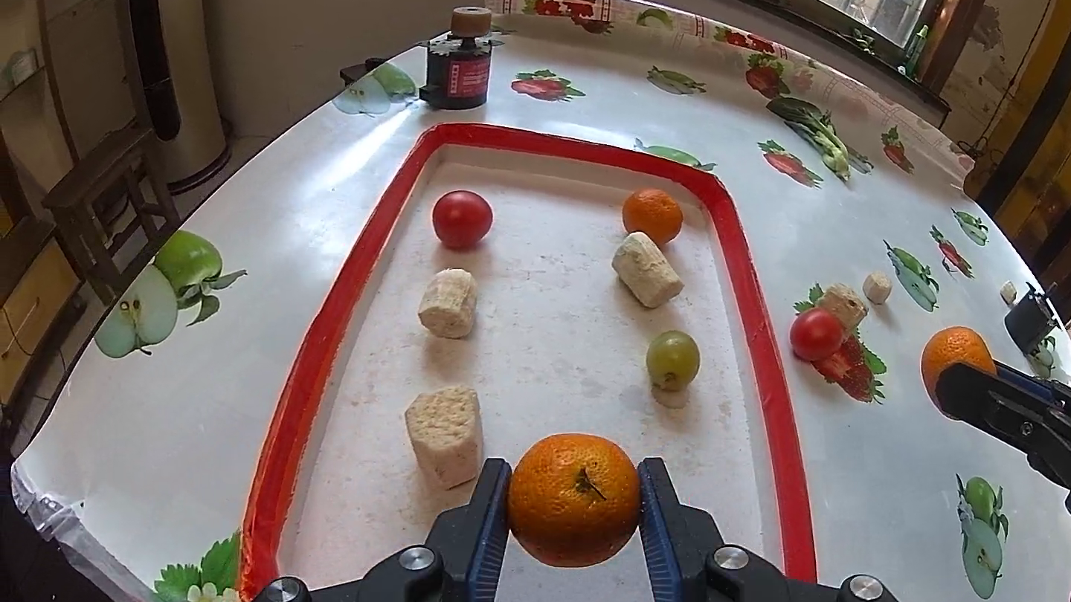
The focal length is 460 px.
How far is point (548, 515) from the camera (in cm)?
10.2
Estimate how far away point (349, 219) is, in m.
0.25
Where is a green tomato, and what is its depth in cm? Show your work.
Position in the image: (671, 358)
Edges: (673, 330), (673, 392)
Apparent span = 392 - 330 = 62 px
True span ≈ 2.8 cm
Distance from the camera = focal length × true span / apparent span = 460 × 2.8 / 62 = 20.8 cm
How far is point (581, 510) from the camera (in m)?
0.10
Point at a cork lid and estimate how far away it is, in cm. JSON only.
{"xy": [471, 21], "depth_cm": 29.8}
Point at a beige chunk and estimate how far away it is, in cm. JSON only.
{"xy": [843, 305], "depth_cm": 24.9}
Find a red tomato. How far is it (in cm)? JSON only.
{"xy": [462, 221], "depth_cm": 23.0}
